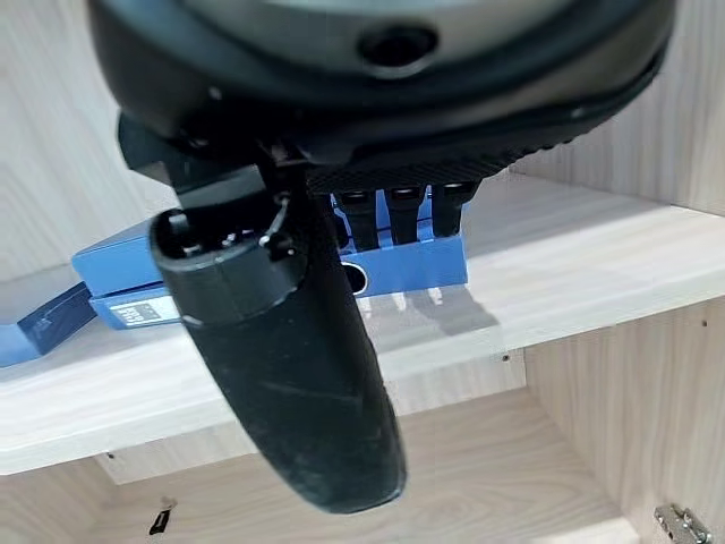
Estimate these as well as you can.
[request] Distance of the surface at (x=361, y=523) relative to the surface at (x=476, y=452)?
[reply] 16.7 cm
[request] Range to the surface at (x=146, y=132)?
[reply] 5.7 cm
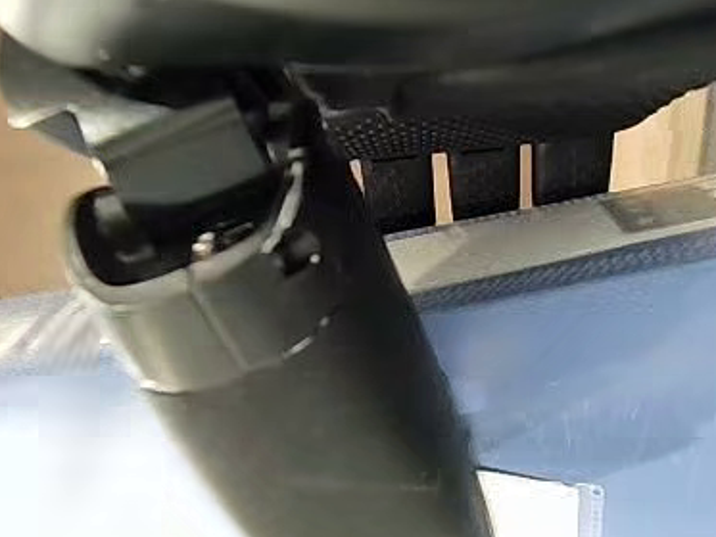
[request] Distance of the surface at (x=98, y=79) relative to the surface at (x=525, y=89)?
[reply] 4.5 cm
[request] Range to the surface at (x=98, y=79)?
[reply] 6.3 cm
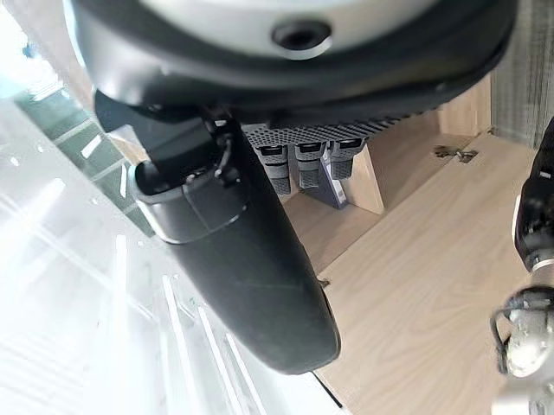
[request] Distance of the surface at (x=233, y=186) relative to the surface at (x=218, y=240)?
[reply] 1.5 cm
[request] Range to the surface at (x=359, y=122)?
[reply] 6.7 cm
